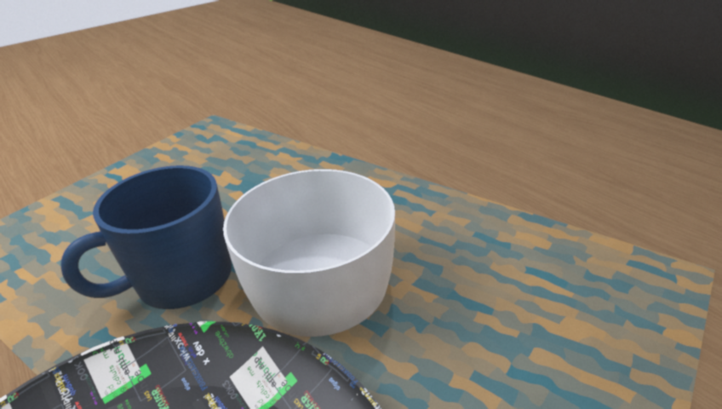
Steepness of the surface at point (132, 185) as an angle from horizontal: 89°
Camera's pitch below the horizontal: 35°
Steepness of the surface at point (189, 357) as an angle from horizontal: 22°
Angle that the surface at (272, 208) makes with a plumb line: 3°
